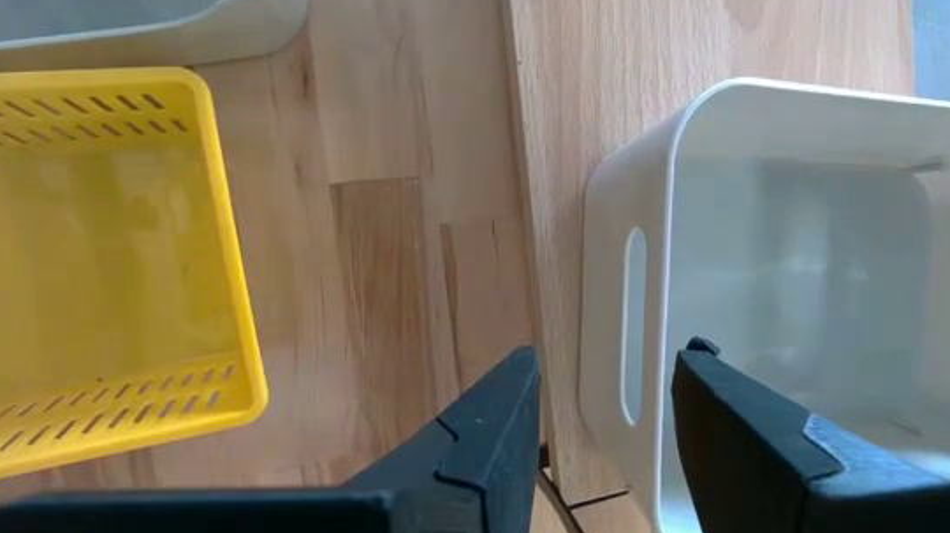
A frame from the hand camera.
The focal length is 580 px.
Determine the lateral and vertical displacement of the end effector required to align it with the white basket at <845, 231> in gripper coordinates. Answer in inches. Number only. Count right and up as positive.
5.2, -0.9
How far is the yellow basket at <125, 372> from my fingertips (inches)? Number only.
8.3
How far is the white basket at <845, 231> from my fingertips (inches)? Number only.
8.6
